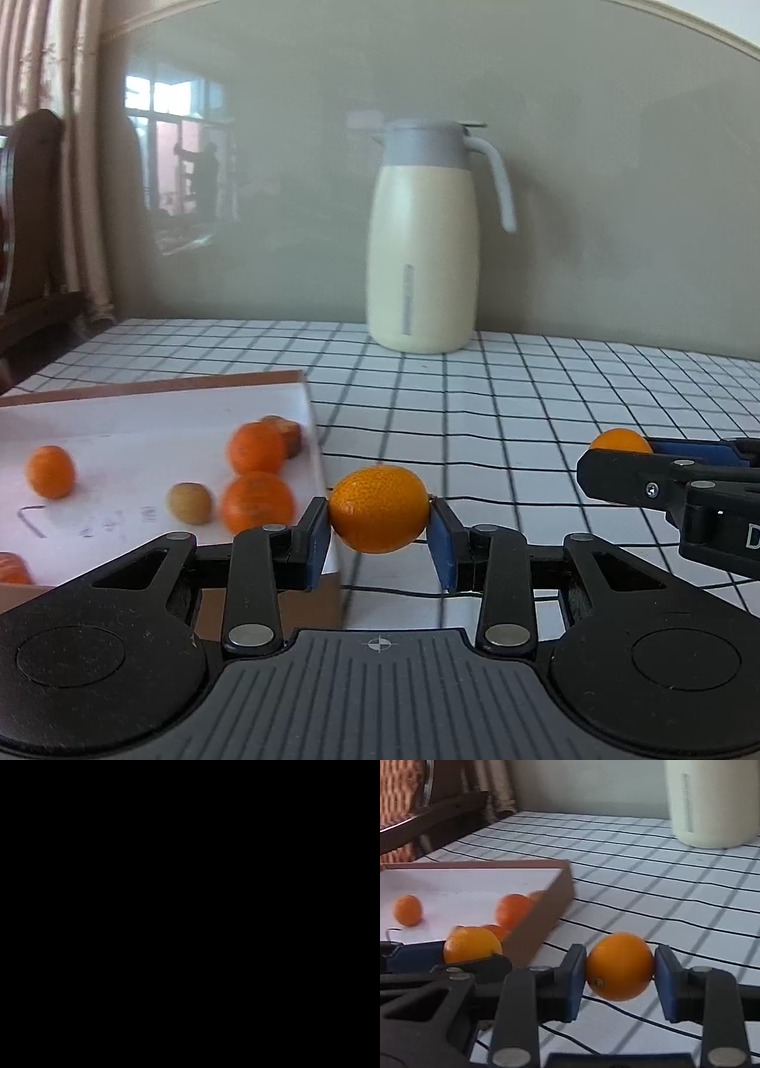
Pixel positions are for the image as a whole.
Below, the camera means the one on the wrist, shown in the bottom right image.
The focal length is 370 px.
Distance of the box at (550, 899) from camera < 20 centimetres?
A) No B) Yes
A) No
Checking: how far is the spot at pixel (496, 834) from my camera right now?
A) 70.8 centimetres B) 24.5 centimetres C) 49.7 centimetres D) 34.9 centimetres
A) 70.8 centimetres
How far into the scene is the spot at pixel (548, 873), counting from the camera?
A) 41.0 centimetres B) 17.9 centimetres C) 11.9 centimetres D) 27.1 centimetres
A) 41.0 centimetres
